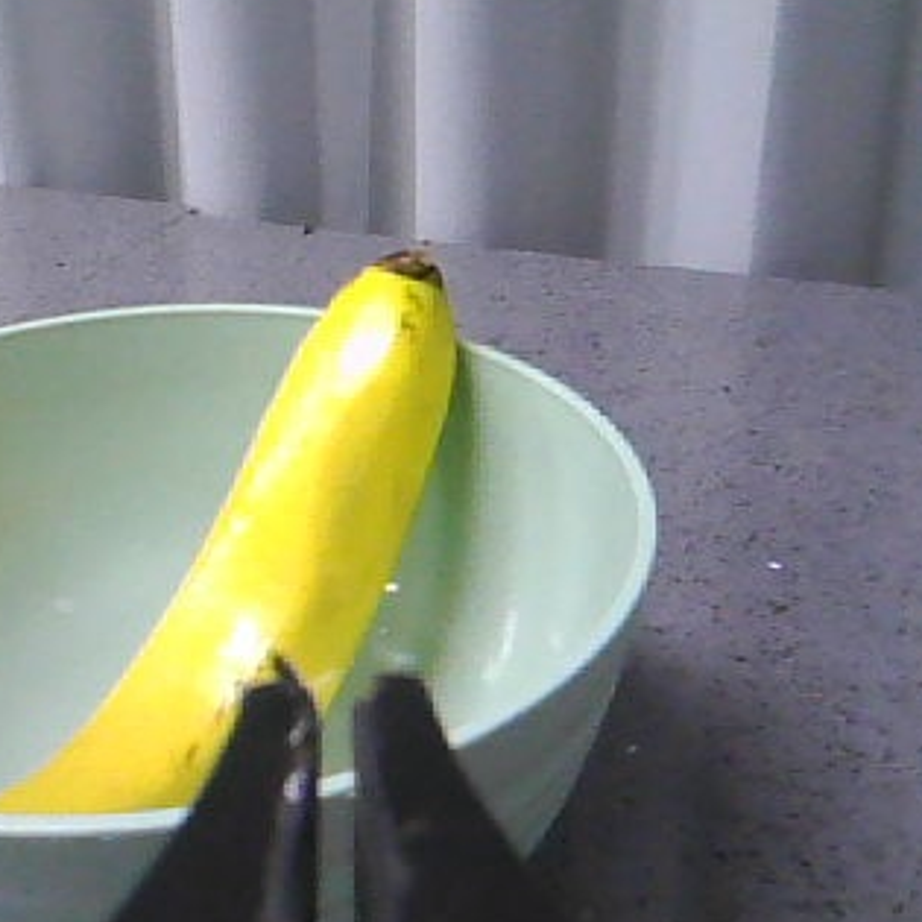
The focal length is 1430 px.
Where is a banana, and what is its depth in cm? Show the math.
Location: (291, 569)
Edge pixels: (209, 534), (361, 638)
Apparent size = √((361 - 209)² + (638 - 534)²) = 184 px
Real size ≈ 4.1 cm
Distance = focal length × real size / apparent size = 1430 × 4.1 / 184 = 31.9 cm
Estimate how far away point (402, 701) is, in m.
0.108
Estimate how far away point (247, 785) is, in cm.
9.4
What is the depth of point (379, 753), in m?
0.098
